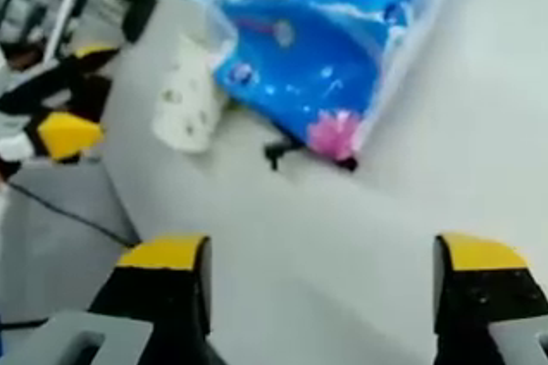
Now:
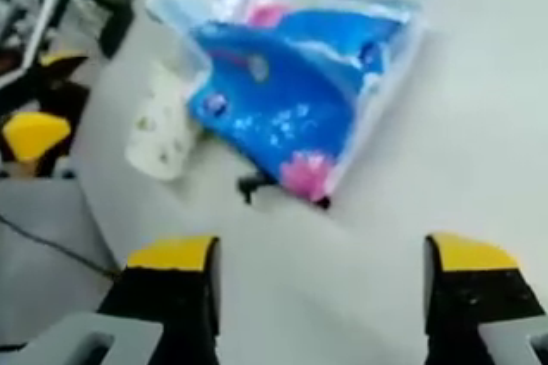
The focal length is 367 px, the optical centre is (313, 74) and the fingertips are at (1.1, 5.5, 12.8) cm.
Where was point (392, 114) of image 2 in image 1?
[415, 73]
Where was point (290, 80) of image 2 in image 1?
[315, 44]
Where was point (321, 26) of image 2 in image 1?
out of view
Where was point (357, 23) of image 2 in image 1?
out of view
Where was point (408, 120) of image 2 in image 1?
[431, 79]
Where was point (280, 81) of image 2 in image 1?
[305, 46]
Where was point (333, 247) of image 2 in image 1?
[358, 207]
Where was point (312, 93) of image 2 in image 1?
[337, 55]
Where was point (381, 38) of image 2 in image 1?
out of view
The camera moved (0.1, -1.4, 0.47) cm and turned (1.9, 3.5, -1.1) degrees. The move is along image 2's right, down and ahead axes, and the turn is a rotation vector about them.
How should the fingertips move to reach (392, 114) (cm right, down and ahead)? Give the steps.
Same point in image 1: (415, 73)
Lens distortion: small
With the camera's turn undone = (415, 73) rotated by (-1.9, -3.5, 1.1) degrees = (391, 87)
Parallax in y = 87 - 114 = -27 px
Pixels from centre = 87 - 74 = 13 px
Depth = (focal length * move down - pixels from centre * move ahead) / parallax = (367 * (-1.4) - 13 * 0.47) / (-27) = (-513.8 - 6.11) / (-27) = -519.91 / (-27) = 19.3 cm
Right of the camera = (x - centre x) * depth / focal length = (392 - 313) * 19.3 / 367 = 4.2 cm
Down from the camera = (y - centre y) * depth / focal length = (114 - 74) * 19.3 / 367 = 2.1 cm
Offset = (right, down, depth) - fingertips = (4.2, 2.1, 19.3) - (1.1, 5.5, 12.8) = (3.1, -3.4, 6.5) cm
Between the fingers? no
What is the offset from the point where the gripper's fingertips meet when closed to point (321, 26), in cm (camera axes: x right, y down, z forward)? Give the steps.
Same point in image 1: out of view, so can't triangulate
Depth: about 18.3 cm
Right of the camera = (x - centre x) * depth / focal length = (321 - 313) * 18.3 / 367 = 0.4 cm
Down from the camera = (y - centre y) * depth / focal length = (26 - 74) * 18.3 / 367 = -2.4 cm
Offset = (right, down, depth) - fingertips = (0.4, -2.4, 18.3) - (1.1, 5.5, 12.8) = (-0.7, -7.9, 5.5) cm
Between the fingers? no
